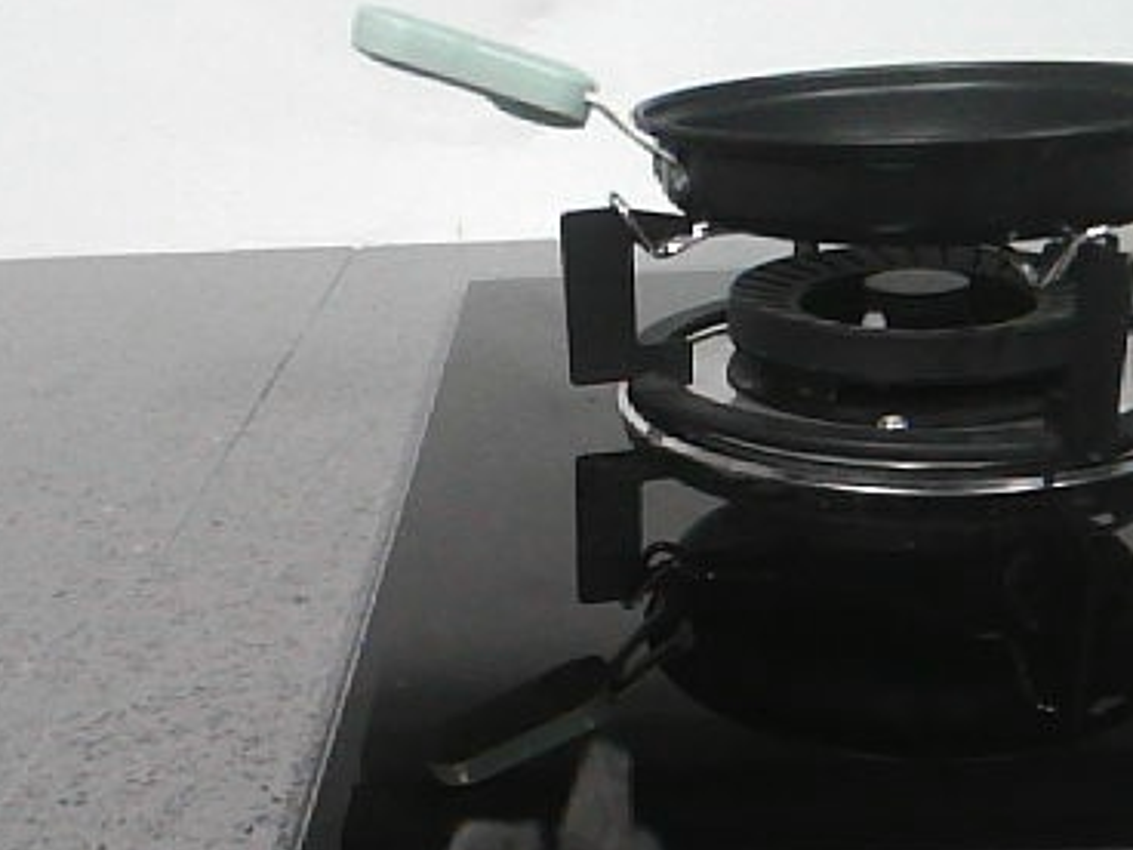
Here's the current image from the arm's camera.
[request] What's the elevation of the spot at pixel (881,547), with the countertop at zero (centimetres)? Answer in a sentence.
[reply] Measured up from the countertop, the spot at pixel (881,547) is at 0.0 cm.
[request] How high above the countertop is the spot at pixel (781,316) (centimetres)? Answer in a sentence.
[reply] Measured up from the countertop, the spot at pixel (781,316) is at 3.9 cm.
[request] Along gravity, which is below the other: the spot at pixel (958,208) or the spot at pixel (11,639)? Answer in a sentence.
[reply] The one that's lower is the spot at pixel (11,639).
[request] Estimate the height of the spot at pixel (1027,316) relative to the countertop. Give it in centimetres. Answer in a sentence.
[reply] The spot at pixel (1027,316) is 4.0 cm above the countertop.
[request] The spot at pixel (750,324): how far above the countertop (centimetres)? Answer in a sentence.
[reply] Relative to the countertop, the height of the spot at pixel (750,324) is 3.4 cm.
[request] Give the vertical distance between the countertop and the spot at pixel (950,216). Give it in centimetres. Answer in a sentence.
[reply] The spot at pixel (950,216) is 7.5 cm above the countertop.
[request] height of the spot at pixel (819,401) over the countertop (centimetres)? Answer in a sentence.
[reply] Measured up from the countertop, the spot at pixel (819,401) is at 1.9 cm.
